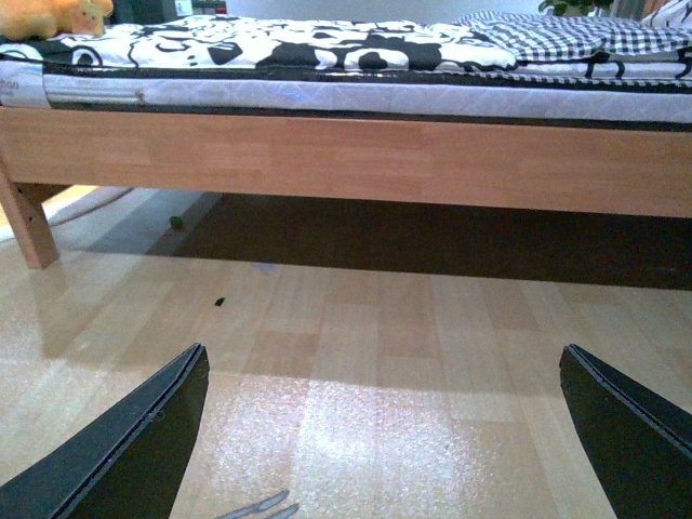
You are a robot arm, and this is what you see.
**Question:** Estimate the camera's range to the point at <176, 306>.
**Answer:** Approximately 40.2 in

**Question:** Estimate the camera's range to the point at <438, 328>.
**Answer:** Approximately 38.1 in

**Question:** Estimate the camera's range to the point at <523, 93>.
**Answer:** Approximately 32.1 in

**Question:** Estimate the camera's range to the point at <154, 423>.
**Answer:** Approximately 3.0 in

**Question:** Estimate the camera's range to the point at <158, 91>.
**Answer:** Approximately 34.1 in

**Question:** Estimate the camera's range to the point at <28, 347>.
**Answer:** Approximately 34.9 in

